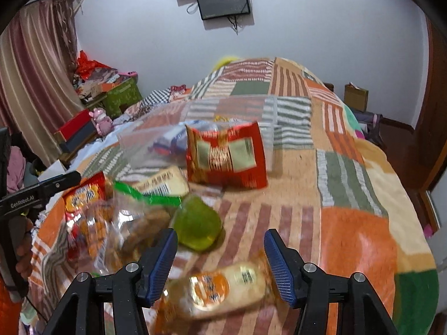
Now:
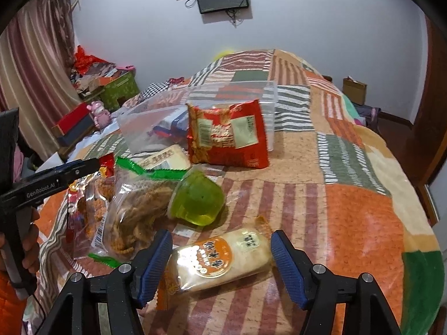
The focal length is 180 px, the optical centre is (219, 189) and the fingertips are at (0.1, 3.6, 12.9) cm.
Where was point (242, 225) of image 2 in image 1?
[238, 250]
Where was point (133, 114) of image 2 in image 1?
[133, 130]
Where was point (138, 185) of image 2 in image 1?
[136, 210]
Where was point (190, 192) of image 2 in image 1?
[188, 218]
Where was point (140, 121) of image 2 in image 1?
[139, 137]
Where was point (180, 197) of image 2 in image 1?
[178, 222]
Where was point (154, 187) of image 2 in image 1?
[152, 212]
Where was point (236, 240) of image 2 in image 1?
[233, 274]
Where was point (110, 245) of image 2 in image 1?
[111, 267]
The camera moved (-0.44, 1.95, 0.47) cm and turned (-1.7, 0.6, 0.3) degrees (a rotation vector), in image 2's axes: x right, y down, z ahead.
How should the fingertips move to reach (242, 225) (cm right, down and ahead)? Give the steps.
In image 1: (238, 250)
Lens distortion: too large to triangulate
Estimated depth ≈ 16.4 cm
Right of the camera = (x - centre x) · depth / focal length = (242 - 219) · 16.4 / 180 = 2.1 cm
Down from the camera = (y - centre y) · depth / focal length = (225 - 189) · 16.4 / 180 = 3.3 cm
Offset = (right, down, depth) - fingertips = (2.1, 3.3, 16.4) - (0.1, 3.6, 12.9) = (2.0, -0.3, 3.5) cm
Between the fingers? no
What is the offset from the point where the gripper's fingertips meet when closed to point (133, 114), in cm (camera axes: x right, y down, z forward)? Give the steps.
In image 1: (133, 130)
Lens distortion: too large to triangulate
Estimated depth ≈ 24.3 cm
Right of the camera ≈ -13.5 cm
Down from the camera ≈ -11.8 cm
Offset = (right, down, depth) - fingertips = (-13.5, -11.8, 24.3) - (0.1, 3.6, 12.9) = (-13.6, -15.4, 11.4) cm
Between the fingers? no
